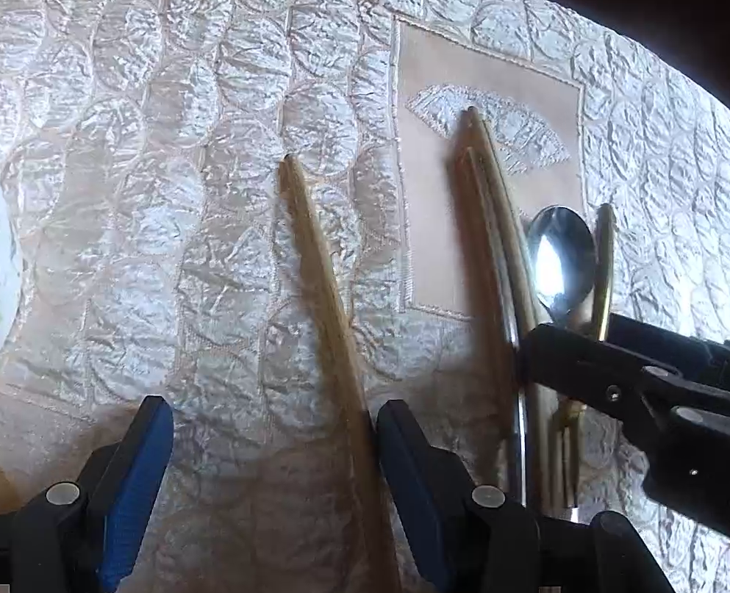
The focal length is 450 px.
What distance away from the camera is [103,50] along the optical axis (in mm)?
147

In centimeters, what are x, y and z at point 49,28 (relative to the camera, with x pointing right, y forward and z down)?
(-13.0, 13.5, -12.1)

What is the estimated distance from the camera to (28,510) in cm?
5.9

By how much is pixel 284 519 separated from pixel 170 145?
0.14m

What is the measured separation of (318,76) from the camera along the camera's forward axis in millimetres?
173

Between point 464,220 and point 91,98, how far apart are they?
158 mm

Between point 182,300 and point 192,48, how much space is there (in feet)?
0.36

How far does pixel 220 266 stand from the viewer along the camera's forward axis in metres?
0.14

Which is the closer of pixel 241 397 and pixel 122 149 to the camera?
pixel 241 397

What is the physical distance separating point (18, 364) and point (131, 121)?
0.10 meters

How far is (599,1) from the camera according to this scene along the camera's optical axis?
1.966 feet

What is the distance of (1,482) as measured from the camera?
90mm

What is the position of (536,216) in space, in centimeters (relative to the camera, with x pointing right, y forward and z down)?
(7.3, 17.8, -3.3)

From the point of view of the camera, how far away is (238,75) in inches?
6.46

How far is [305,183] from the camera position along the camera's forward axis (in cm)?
16.0

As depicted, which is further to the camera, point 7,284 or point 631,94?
point 631,94

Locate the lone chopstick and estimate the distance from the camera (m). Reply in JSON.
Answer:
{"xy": [331, 322], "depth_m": 0.140}

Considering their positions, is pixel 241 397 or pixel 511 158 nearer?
pixel 241 397
